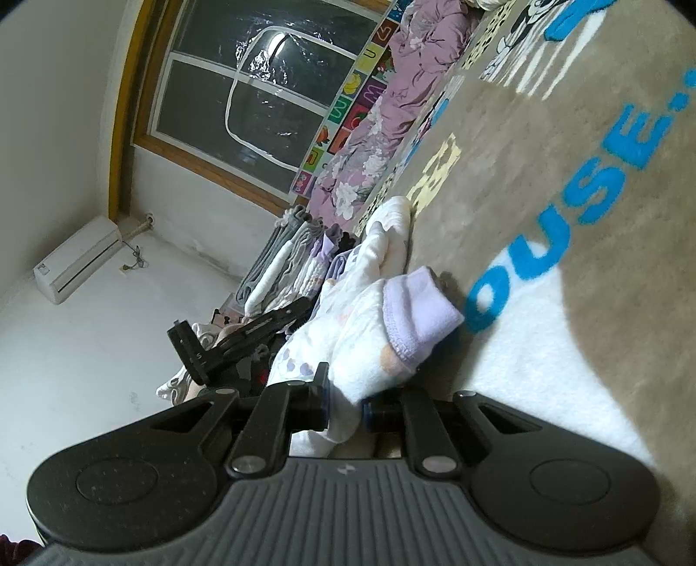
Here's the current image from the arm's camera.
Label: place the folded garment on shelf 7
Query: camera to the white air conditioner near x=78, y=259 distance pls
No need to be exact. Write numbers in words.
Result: one hundred seventy-nine centimetres
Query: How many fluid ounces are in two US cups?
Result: 16 fluid ounces
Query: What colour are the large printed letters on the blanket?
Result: The large printed letters are blue.
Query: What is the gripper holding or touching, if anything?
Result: The gripper is holding a piece of white fabric clothing with a lavender cuff.
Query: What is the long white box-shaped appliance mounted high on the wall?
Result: An air conditioner
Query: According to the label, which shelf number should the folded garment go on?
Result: Shelf 7
